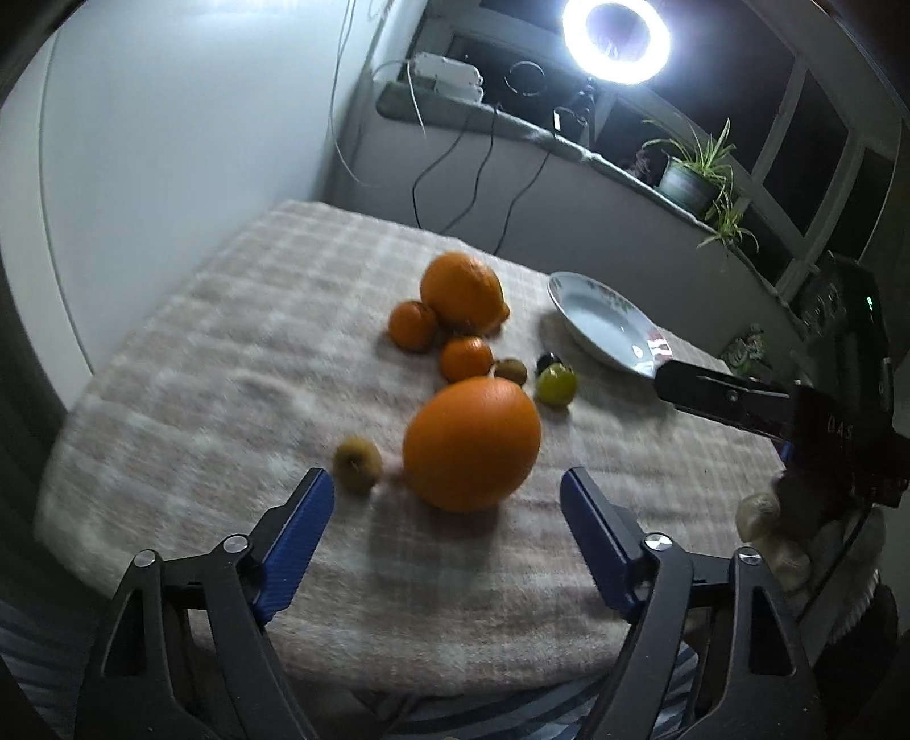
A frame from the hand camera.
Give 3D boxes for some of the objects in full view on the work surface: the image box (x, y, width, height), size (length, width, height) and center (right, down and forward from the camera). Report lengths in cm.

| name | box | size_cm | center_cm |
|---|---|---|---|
| orange fruit | [403, 377, 138, 135] | [6.0, 5.6, 5.8] | [0.6, 4.5, 17.5] |

